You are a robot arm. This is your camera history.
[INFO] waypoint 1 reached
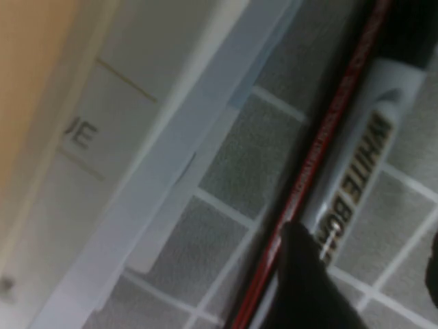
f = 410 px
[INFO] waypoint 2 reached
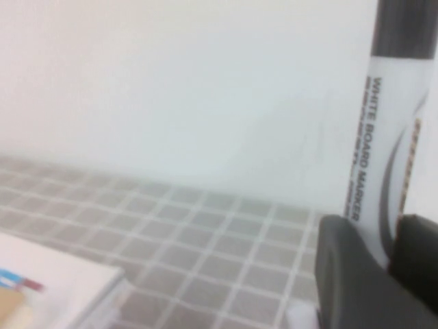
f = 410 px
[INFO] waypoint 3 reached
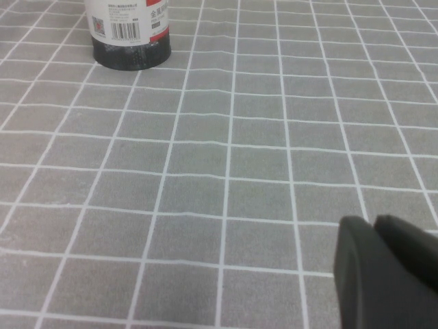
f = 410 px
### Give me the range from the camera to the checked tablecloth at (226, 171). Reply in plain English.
Roughly 31.7 centimeters from the viewpoint.

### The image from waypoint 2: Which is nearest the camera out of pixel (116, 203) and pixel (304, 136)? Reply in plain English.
Closer: pixel (304, 136)

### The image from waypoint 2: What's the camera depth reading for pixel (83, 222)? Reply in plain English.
It's roughly 54.7 centimeters from the lens.

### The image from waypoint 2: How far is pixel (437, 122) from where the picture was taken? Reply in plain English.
Approximately 42.3 centimeters.

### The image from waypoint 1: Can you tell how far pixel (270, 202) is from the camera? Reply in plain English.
It's roughly 14.2 centimeters from the lens.

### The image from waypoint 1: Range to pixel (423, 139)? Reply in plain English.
It's about 14.3 centimeters away.

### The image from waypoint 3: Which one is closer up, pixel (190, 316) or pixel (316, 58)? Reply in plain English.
Pixel (190, 316), it seems.

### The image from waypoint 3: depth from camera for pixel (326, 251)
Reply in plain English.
26.4 centimeters or so.

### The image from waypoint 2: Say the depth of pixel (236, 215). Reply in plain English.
Depth: 54.3 centimeters.

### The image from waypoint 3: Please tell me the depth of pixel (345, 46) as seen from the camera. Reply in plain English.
It's roughly 47.4 centimeters from the lens.

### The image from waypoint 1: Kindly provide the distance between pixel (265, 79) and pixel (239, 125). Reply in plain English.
Looks like 1.7 centimeters.

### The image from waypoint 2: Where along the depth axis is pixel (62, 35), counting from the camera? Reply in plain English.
54.9 centimeters, roughly.

